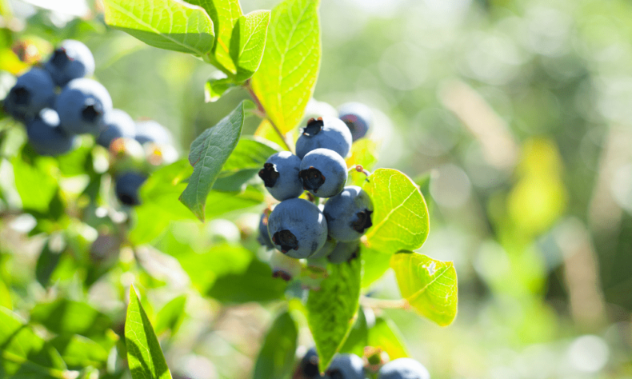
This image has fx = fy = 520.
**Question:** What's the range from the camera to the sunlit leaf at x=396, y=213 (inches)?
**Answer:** approximately 5.3 in

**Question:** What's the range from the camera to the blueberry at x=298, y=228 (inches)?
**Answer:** approximately 4.9 in

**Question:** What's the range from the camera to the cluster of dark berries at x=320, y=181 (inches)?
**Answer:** approximately 4.9 in

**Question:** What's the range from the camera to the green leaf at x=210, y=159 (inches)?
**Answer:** approximately 4.6 in

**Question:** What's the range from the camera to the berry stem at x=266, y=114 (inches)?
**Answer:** approximately 5.8 in

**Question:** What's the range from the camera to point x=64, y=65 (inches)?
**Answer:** approximately 7.0 in

